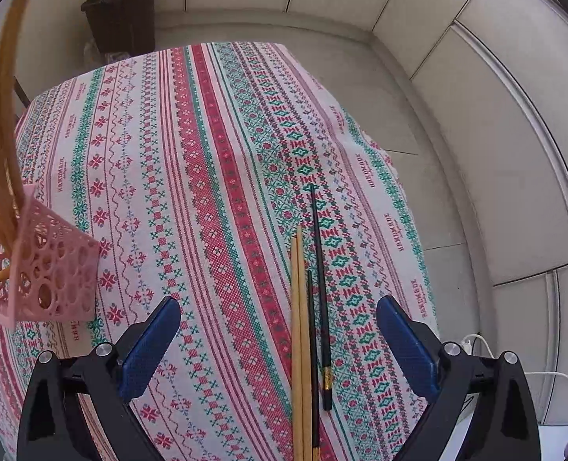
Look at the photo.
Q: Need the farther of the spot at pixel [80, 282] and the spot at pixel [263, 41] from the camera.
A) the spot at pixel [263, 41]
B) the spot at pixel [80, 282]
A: A) the spot at pixel [263, 41]
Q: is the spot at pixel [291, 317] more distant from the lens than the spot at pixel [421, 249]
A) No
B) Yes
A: A) No
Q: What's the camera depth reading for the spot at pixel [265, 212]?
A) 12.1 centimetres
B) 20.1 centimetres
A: B) 20.1 centimetres
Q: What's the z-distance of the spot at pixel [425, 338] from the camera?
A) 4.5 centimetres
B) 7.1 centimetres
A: B) 7.1 centimetres
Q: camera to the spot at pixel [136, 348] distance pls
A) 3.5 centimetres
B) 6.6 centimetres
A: B) 6.6 centimetres
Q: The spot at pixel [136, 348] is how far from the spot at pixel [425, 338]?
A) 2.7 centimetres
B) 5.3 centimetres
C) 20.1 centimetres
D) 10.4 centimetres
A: D) 10.4 centimetres
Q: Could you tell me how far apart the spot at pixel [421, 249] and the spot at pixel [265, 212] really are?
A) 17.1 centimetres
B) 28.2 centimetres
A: A) 17.1 centimetres
